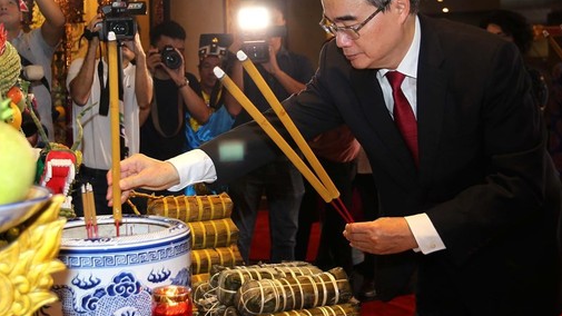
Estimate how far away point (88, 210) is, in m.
0.964
